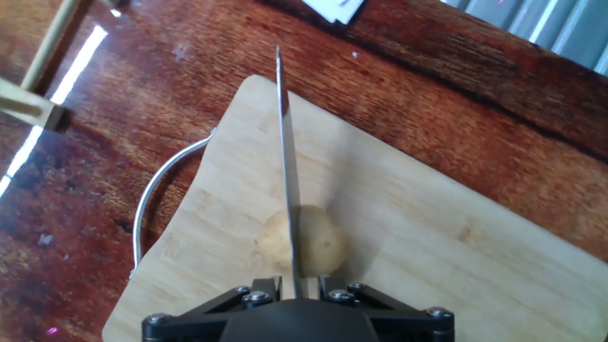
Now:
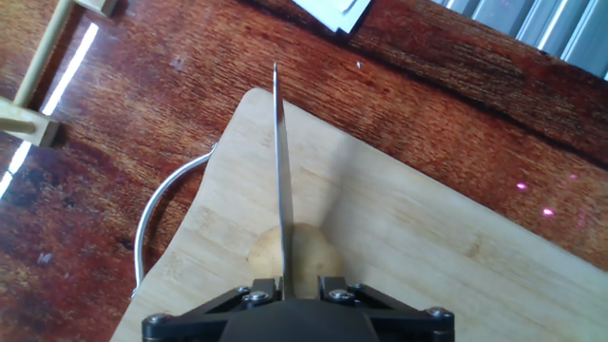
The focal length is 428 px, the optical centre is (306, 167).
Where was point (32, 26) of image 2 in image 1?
[42, 14]
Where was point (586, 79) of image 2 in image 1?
[577, 71]
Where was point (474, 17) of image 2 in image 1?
[467, 11]
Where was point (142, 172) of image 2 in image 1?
[142, 156]
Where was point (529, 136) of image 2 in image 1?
[520, 125]
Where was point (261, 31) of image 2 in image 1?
[261, 22]
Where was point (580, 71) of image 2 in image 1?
[571, 63]
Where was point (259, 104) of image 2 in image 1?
[257, 91]
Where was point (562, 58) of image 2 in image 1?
[553, 51]
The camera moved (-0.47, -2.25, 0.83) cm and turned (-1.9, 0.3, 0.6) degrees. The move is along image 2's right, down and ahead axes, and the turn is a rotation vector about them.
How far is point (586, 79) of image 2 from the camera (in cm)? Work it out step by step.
In image 1: (577, 71)
Lens distortion: small
Corrected for the turn = (577, 71) rotated by (1.9, -0.3, -0.6) degrees = (575, 53)
Parallax in y = 53 - 79 = -26 px
Pixels from centre = 53 - 167 = -114 px
Depth = (focal length * move down - pixels from centre * move ahead) / parallax = (428 * (-2.25) - (-114) * 0.83) / (-26) = (-963 - (-94.62)) / (-26) = -868.38 / (-26) = 33.4 cm
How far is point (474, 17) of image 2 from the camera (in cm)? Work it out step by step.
In image 1: (467, 11)
Lens distortion: small
Corrected for the turn = (467, 11) rotated by (1.9, -0.3, -0.6) degrees = (465, -7)
Parallax in y = -7 - 17 = -24 px
Pixels from centre = -7 - 167 = -174 px
Depth = (focal length * move down - pixels from centre * move ahead) / parallax = (428 * (-2.25) - (-174) * 0.83) / (-24) = (-963 - (-144.42)) / (-24) = -818.58 / (-24) = 34.1 cm
